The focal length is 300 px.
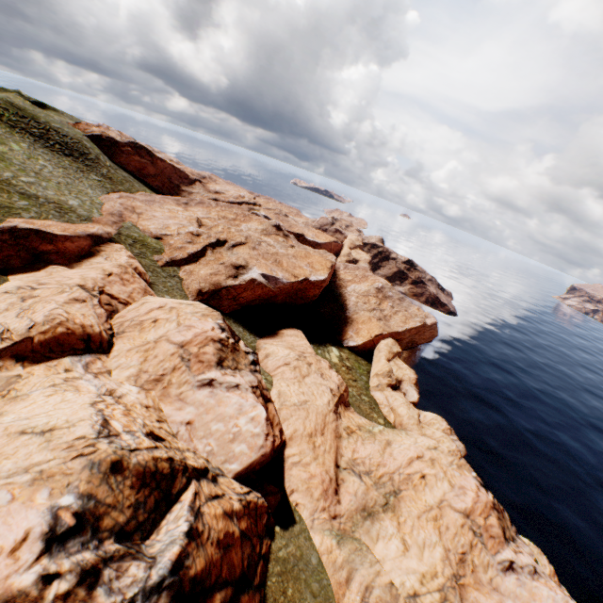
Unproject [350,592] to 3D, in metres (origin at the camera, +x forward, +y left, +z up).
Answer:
(17.41, -2.80, -16.78)

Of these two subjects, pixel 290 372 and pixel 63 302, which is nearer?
pixel 63 302

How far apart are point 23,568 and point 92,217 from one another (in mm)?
39870

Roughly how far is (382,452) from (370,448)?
1.12 m

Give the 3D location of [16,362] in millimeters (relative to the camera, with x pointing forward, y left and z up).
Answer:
(17922, 16942, -3612)

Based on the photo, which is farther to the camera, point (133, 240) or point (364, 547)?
point (133, 240)

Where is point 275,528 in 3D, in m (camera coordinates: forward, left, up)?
(19.14, 1.64, -14.39)

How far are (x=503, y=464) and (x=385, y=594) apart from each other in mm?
35085

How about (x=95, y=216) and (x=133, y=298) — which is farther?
(x=95, y=216)

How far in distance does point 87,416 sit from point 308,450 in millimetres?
16755

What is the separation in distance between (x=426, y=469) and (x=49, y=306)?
31379 mm

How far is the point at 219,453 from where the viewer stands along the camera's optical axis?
63.6ft

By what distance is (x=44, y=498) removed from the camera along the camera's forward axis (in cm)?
985

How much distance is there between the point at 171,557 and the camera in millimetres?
10578

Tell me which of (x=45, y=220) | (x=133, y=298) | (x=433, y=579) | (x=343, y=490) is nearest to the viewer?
(x=433, y=579)

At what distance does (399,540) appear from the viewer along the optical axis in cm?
2158

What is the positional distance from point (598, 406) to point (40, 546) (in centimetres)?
9922

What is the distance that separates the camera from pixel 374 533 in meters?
21.8

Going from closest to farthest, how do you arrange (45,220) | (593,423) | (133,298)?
1. (133,298)
2. (45,220)
3. (593,423)

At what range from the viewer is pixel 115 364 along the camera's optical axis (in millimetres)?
21453

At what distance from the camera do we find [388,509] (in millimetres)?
23219

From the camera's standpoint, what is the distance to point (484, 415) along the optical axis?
168 feet

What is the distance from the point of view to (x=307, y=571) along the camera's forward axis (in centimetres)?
1797
